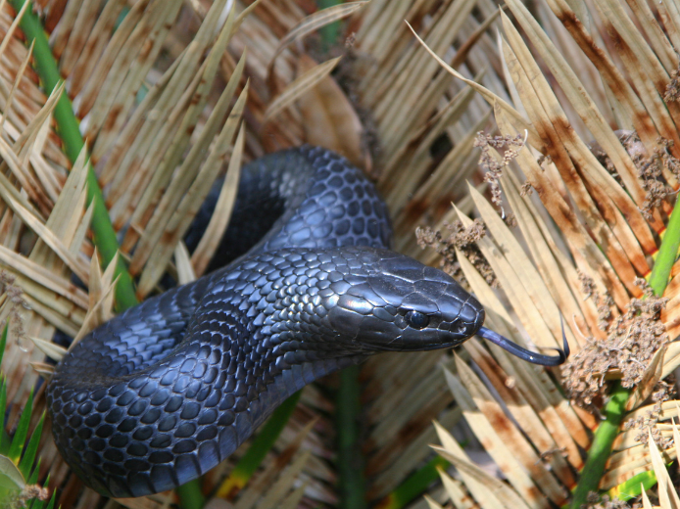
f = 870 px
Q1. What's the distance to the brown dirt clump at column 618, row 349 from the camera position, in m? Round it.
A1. The camera is 0.24 m from the brown dirt clump at column 618, row 349.

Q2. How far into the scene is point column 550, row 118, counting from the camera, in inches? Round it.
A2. The camera is 10 in from point column 550, row 118.

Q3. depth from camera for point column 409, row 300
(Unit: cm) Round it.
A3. About 28 cm.

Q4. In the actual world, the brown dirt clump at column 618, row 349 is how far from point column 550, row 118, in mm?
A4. Somewhere around 67 mm.

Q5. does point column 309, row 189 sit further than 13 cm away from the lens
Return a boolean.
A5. True

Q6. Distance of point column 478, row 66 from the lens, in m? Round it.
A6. Roughly 0.33 m from the viewpoint.

